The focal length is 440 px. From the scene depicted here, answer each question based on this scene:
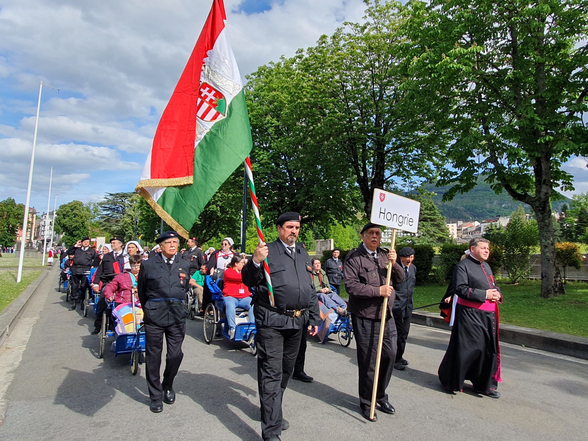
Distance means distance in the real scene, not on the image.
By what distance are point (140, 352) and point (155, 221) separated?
36.9 metres

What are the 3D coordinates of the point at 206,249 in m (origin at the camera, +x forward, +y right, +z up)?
(21.39, -4.26, -1.42)

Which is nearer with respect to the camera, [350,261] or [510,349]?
[350,261]

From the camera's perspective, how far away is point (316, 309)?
4.65 meters

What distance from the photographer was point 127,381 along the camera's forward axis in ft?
20.2

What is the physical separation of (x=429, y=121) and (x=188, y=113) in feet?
43.7

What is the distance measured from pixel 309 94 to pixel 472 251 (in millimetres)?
17090

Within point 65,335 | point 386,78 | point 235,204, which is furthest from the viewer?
point 235,204

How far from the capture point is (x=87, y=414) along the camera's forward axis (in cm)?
480

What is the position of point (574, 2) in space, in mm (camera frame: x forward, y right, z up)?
(11867, 7569, 5875)

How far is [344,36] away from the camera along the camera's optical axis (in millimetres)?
21100

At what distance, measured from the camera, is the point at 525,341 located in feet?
27.5

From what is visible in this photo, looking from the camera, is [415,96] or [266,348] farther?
[415,96]

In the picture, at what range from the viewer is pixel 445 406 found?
4.98m

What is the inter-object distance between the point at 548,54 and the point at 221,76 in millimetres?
10935

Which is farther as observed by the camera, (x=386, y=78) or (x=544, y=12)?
(x=386, y=78)

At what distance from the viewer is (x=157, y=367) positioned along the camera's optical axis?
16.5 ft

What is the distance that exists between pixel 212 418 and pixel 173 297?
146 cm

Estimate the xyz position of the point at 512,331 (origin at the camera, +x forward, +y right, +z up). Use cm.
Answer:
(875, 435, -221)

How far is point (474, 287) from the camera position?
5472mm

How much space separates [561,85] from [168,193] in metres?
12.0

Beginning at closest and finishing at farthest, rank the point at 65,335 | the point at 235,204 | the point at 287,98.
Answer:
the point at 65,335 → the point at 287,98 → the point at 235,204

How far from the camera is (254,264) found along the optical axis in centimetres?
423
